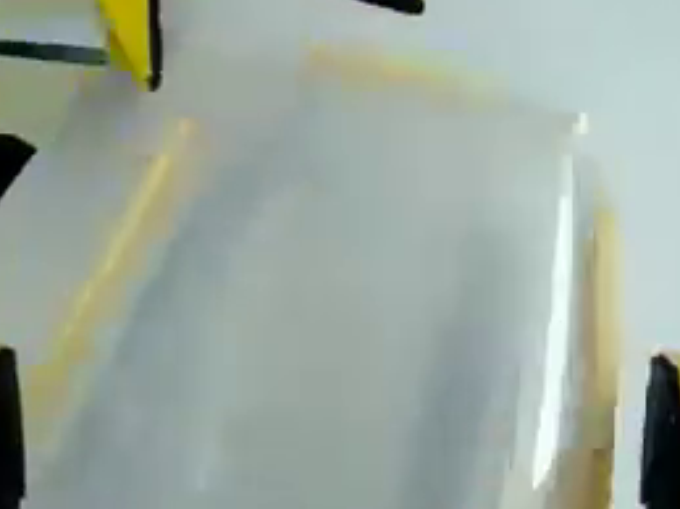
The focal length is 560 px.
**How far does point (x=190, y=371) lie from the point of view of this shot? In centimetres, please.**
About 21.7 centimetres.

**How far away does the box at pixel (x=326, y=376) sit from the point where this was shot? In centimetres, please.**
The box at pixel (x=326, y=376) sits about 21.4 centimetres away.

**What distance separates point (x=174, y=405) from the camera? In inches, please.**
Depth: 8.2 inches.

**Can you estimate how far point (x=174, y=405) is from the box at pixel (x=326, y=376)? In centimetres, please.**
~6.1 centimetres

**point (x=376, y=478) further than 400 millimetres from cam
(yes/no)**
no

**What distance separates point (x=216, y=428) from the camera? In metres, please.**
Approximately 0.204 metres.

